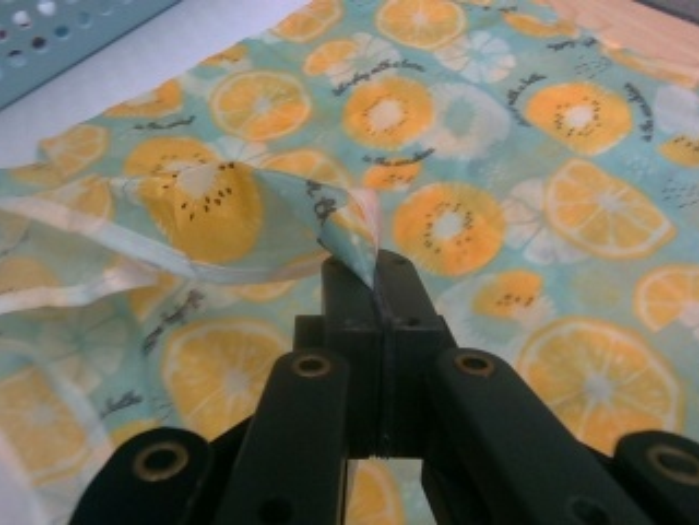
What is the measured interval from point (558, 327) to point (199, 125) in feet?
0.64

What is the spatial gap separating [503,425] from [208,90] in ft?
0.81

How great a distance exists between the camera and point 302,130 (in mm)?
242

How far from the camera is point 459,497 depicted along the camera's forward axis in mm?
66

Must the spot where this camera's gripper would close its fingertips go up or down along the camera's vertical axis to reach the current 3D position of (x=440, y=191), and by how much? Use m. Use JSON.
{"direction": "up", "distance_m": 0.039}

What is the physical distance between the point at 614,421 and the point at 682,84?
175 mm

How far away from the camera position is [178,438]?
60mm

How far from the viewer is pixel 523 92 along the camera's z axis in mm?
242

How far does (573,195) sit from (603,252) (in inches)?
1.15

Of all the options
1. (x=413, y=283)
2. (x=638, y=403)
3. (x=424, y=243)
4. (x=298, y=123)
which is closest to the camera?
(x=413, y=283)

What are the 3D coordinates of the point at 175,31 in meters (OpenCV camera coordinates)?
(-0.111, -0.147, 0.294)

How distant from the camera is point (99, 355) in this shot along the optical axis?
7.40 inches

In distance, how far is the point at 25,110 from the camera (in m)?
0.27

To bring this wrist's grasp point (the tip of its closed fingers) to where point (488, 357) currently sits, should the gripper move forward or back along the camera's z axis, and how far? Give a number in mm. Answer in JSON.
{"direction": "back", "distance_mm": 35}

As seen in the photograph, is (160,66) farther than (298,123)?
Yes

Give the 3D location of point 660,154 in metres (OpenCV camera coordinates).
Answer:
(0.140, -0.049, 0.222)

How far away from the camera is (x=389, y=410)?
8.2cm

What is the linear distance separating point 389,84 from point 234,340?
155 mm

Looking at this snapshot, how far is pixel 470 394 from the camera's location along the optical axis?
0.221 ft

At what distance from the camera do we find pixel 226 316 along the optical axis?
18.7 centimetres

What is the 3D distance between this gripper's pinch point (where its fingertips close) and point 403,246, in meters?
0.10

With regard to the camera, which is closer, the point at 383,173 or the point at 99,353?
the point at 99,353

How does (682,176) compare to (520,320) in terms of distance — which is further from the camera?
(682,176)

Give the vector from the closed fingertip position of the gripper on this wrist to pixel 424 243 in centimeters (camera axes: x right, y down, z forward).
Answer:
(3.1, -1.4, 9.8)

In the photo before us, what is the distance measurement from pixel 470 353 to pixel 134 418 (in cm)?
14.9

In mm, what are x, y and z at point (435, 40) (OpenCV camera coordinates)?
(47, -122, 264)

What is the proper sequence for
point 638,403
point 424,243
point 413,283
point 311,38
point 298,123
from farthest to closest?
point 311,38, point 298,123, point 424,243, point 638,403, point 413,283
